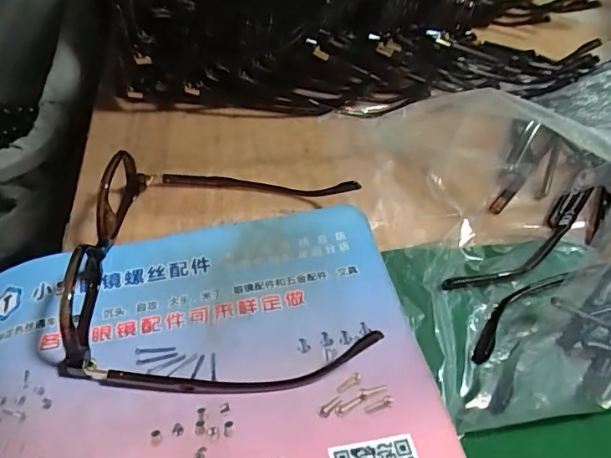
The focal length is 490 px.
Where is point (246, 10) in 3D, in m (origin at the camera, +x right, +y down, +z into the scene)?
(-0.044, -0.160, 0.359)

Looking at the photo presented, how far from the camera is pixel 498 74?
0.381 m

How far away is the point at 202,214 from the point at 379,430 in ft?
0.557

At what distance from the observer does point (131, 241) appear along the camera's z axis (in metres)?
0.299

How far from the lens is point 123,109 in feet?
1.265

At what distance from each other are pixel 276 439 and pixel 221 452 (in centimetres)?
2.6

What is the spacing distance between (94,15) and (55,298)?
0.589 metres

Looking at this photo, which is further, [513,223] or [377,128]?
[377,128]

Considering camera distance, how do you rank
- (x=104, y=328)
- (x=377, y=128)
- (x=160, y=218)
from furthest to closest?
(x=377, y=128)
(x=160, y=218)
(x=104, y=328)

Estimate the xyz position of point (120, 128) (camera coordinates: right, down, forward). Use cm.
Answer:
(-14.2, -7.8, 37.1)

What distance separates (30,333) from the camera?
25.8 centimetres

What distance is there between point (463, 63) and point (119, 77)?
10.27 inches

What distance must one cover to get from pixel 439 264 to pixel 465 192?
7.0cm

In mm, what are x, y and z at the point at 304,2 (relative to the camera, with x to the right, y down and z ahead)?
(-1, -168, 368)

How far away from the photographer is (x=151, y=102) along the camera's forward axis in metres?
0.389

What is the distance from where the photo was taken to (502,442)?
231mm

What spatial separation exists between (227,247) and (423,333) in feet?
0.395

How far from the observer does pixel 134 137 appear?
367 millimetres

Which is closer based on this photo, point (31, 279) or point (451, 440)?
point (451, 440)

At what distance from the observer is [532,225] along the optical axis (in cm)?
32.1

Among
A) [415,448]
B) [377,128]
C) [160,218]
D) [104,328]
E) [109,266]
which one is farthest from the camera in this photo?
[377,128]

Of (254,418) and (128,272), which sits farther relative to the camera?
(128,272)

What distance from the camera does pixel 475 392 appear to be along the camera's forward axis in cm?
24.7
